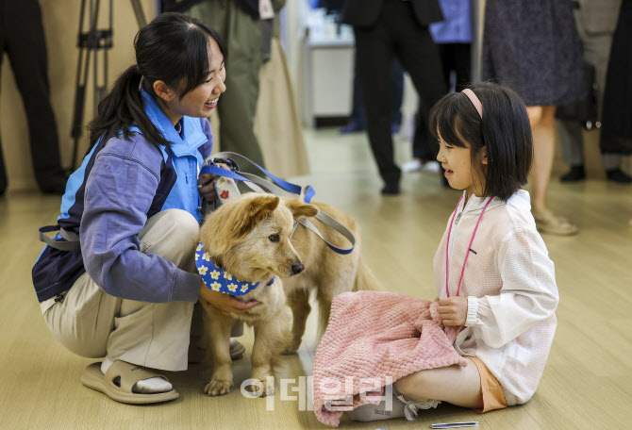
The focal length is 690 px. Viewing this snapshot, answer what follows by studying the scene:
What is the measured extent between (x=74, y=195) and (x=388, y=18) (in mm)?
2764

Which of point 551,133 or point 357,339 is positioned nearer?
point 357,339

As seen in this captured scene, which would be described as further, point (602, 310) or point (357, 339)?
point (602, 310)

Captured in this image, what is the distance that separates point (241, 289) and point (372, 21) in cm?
273

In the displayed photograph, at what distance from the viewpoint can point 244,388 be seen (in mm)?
1789

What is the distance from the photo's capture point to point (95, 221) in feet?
5.13

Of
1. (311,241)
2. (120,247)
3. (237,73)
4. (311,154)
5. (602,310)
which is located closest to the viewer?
(120,247)

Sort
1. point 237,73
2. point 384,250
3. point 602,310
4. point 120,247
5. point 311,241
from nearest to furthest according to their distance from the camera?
point 120,247
point 311,241
point 602,310
point 384,250
point 237,73

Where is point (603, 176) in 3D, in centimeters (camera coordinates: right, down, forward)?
(196, -26, 467)

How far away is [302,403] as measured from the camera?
171cm

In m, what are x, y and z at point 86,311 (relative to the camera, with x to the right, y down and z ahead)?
(-0.58, 0.24, 1.73)

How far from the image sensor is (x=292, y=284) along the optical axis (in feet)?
6.44

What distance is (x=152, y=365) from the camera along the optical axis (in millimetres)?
1739

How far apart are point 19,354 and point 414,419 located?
120 cm

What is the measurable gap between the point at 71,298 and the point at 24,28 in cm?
290

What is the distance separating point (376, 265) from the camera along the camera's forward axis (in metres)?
2.84

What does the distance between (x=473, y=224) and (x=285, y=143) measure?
2465 millimetres

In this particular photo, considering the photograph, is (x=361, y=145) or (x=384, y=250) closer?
(x=384, y=250)

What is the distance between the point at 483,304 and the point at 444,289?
0.19 m

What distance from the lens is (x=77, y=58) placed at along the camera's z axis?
434 cm

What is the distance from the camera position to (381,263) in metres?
2.86

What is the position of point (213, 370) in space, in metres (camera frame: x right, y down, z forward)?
(-0.28, 0.43, 1.91)

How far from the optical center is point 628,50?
3758 millimetres
